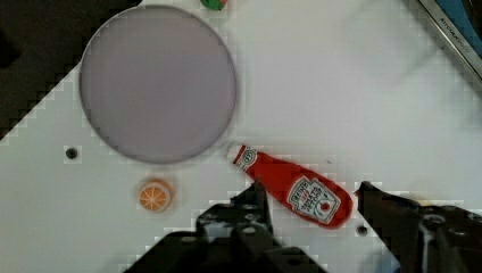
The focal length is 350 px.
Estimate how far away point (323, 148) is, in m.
0.564
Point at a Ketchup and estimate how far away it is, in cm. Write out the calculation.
Position in the image: (290, 184)
Edge pixels: (237, 156), (349, 216)
Apparent span = √((349 - 237)² + (216 - 156)²) = 127 px
Actual span ≈ 18.7 cm
Distance from the camera = focal length · actual span / apparent span = 350 · 18.7 / 127 = 51.5 cm
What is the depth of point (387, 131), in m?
0.570
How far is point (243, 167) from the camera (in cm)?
54.3
